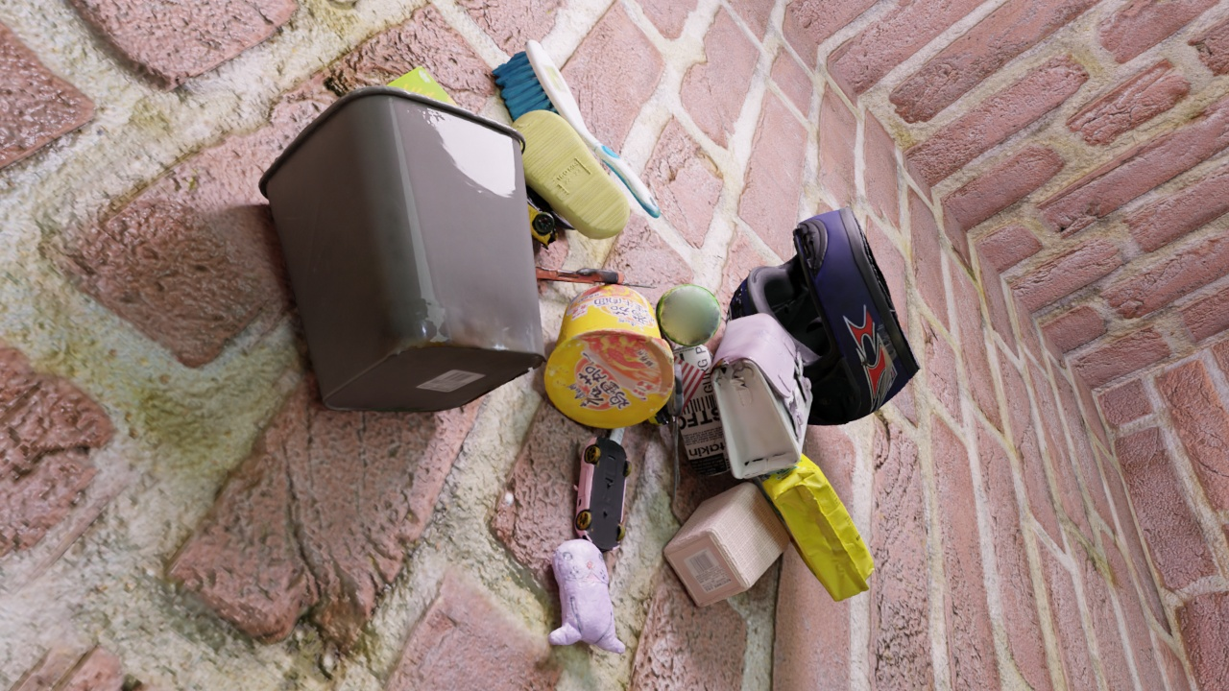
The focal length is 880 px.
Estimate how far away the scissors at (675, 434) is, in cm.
100.2
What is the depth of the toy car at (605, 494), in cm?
91.6
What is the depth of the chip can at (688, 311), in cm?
109.1
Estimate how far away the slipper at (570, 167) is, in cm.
108.3
